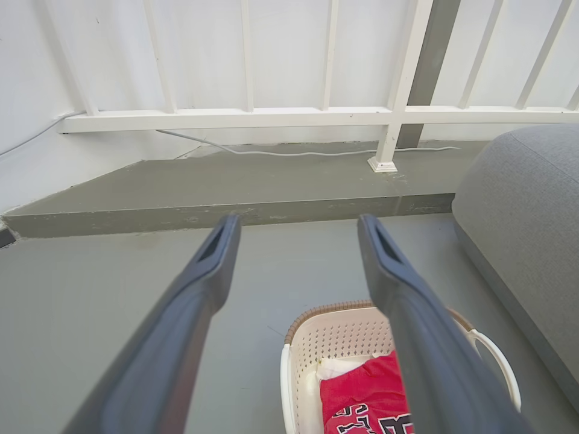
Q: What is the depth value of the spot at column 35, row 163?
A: 677 mm.
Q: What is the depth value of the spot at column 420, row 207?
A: 827 mm.
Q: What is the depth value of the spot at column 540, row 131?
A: 529 mm.
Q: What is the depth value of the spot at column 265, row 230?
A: 779 mm.
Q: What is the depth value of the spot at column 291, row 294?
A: 639 mm.
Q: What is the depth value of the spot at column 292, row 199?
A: 767 mm.
